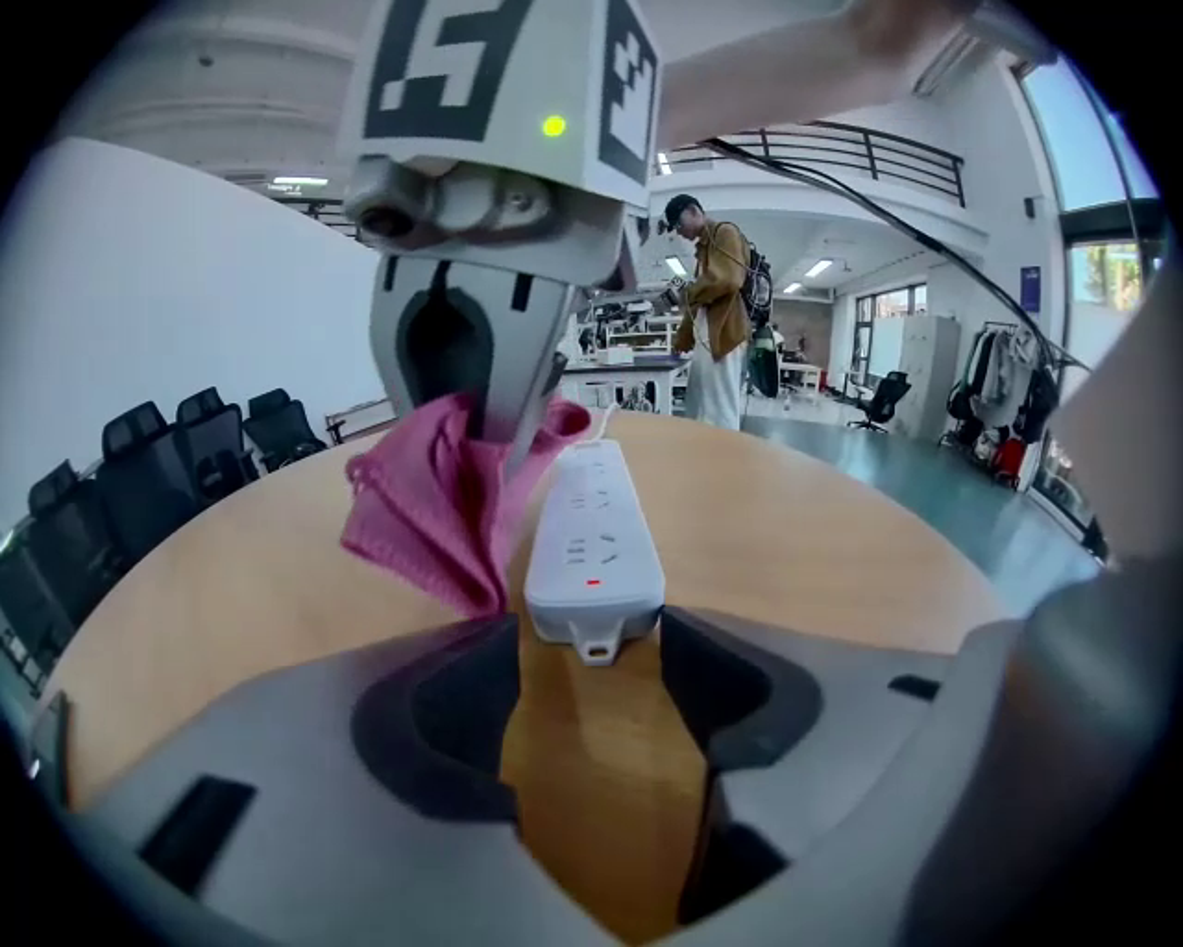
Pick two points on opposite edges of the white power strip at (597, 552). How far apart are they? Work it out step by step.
Real size ≈ 4.9 cm
Opposite edges: (527, 576), (652, 534)
Size in the image = √((652 − 527)² + (576 − 534)²) = 132 px
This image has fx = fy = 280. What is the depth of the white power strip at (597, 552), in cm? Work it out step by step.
Distance from the camera = focal length × real size ÷ size in the image = 280 × 4.9 ÷ 132 = 10.4 cm
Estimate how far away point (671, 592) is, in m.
0.136
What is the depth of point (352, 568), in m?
0.163
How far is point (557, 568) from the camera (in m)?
0.096
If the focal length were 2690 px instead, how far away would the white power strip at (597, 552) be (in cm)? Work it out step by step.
Distance from the camera = focal length × real size ÷ size in the image = 2690 × 4.9 ÷ 132 = 99.9 cm
